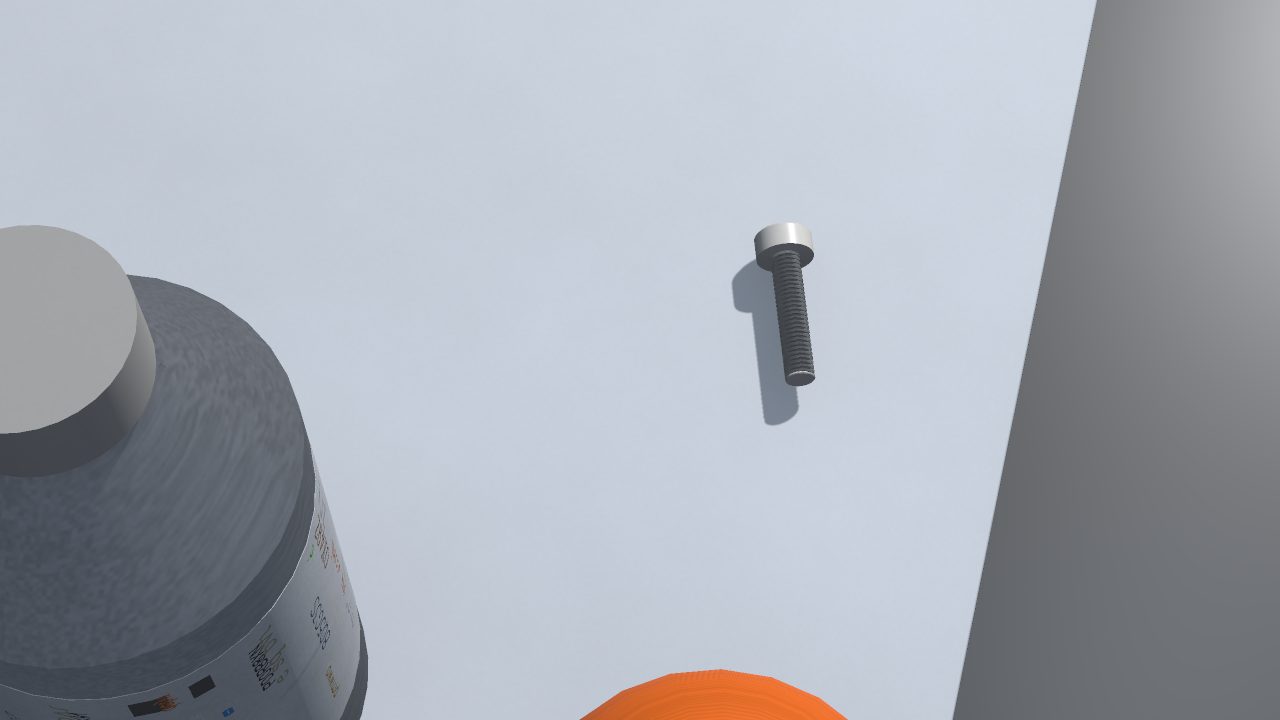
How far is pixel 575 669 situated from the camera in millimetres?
393

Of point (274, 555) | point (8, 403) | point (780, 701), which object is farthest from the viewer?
point (780, 701)

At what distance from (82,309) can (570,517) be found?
0.486 ft

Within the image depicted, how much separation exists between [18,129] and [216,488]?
178 mm

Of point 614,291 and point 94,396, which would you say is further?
point 614,291

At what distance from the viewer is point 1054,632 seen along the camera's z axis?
39.7 centimetres

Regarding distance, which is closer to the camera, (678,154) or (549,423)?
(549,423)

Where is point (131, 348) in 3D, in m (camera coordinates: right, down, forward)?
(-0.064, -0.001, 0.273)

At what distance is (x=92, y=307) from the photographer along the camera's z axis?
27.5 cm

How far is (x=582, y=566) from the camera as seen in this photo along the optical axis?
0.402 metres

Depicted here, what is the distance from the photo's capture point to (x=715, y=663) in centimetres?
39.4

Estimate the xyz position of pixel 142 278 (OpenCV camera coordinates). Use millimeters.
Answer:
(-74, -12, 321)

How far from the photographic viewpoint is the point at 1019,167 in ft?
1.457

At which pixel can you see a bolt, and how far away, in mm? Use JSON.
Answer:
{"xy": [785, 266], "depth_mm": 423}

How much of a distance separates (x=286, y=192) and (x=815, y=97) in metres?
0.111

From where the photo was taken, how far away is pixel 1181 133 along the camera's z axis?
17.63 inches

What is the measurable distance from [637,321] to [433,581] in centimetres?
6.7

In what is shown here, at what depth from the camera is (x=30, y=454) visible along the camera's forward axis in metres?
0.273
